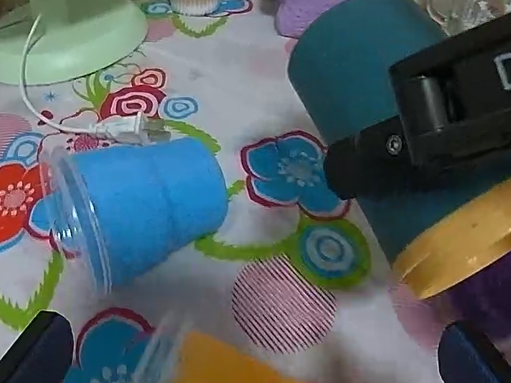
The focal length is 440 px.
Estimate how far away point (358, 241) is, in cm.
25.3
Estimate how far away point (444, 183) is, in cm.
11.4
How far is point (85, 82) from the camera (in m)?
0.350
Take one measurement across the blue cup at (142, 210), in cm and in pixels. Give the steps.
Real span ≈ 6.0 cm
Edges: (103, 147), (169, 254)
Span in the image = √((169 - 103)² + (254 - 147)²) = 126 px
